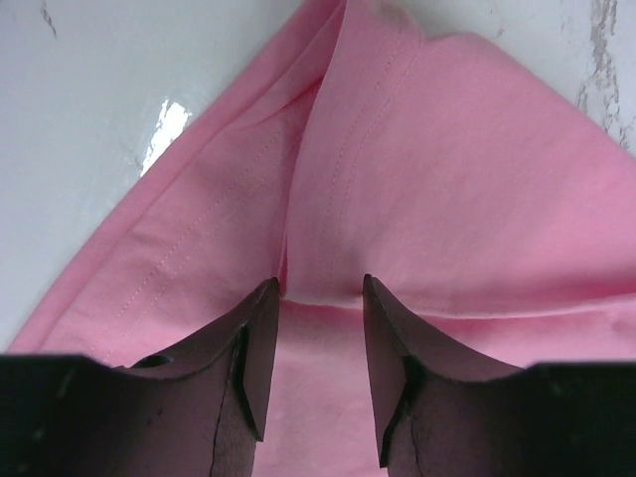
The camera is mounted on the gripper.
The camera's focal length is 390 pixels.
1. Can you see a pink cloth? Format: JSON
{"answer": true}
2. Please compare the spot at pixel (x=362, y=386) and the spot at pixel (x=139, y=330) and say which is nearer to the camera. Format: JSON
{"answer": "spot at pixel (x=139, y=330)"}
